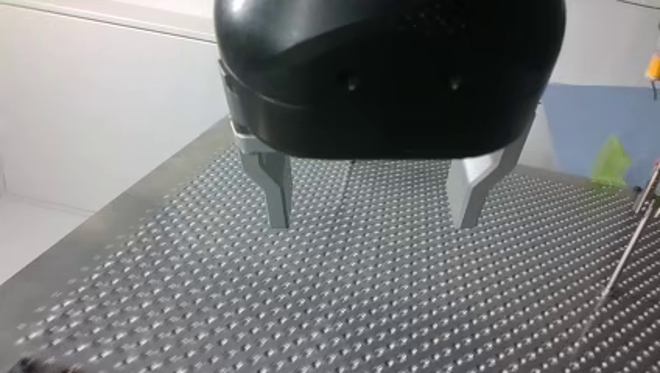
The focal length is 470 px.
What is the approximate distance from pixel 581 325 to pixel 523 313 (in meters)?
0.06

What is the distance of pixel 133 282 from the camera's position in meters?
0.44

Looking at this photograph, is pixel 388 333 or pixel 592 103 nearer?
pixel 388 333

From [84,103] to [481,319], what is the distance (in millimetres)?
1478

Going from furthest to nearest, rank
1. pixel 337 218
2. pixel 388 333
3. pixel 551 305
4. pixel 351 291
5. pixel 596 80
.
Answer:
pixel 596 80 > pixel 337 218 > pixel 551 305 > pixel 351 291 > pixel 388 333

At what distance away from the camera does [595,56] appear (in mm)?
1359

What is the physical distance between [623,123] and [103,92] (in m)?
1.48

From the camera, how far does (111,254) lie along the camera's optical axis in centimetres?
47.2

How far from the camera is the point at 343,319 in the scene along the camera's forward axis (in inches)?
17.34

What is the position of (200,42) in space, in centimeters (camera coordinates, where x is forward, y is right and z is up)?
(136.2, -38.8, 45.6)

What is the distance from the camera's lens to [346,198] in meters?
0.67

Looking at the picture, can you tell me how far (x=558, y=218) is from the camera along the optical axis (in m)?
0.71

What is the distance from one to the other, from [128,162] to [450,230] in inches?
51.33

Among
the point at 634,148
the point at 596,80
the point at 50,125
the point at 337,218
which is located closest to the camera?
the point at 337,218

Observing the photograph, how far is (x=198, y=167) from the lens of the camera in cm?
67.6

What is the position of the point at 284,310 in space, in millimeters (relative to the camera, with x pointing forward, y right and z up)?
(440, -48, -101)

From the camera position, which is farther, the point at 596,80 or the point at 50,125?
the point at 50,125

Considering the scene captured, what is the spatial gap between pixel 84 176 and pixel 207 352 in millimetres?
1507

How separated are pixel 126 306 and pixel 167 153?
1230 millimetres

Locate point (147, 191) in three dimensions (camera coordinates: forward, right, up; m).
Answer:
(0.590, -0.234, 0.012)

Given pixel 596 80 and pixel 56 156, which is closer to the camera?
pixel 596 80

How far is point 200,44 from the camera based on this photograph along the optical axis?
1363 millimetres

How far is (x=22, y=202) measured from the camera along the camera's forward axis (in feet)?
5.75
